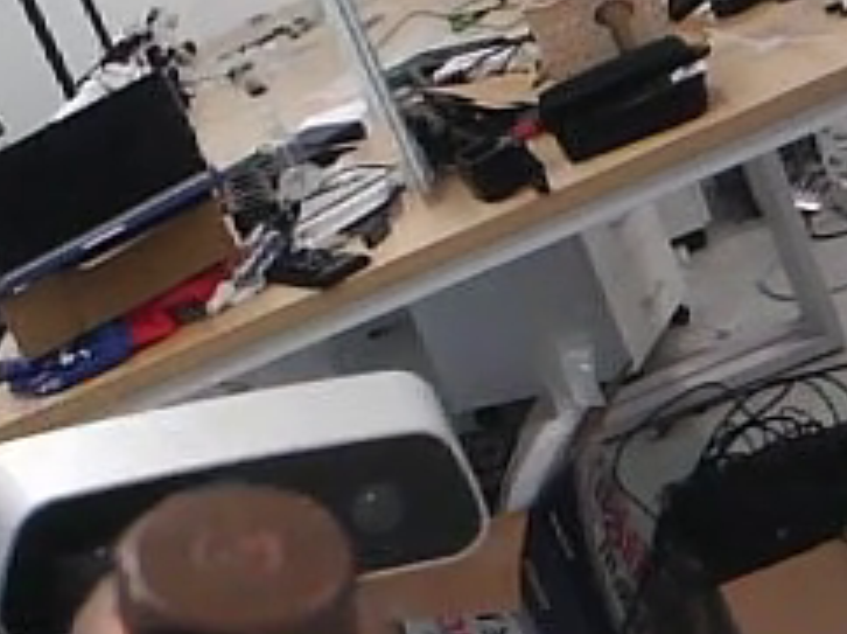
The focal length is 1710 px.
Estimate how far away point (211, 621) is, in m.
0.094
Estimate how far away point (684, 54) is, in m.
1.839
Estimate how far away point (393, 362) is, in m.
3.434
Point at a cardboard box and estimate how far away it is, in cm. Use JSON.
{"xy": [89, 295], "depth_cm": 194.9}
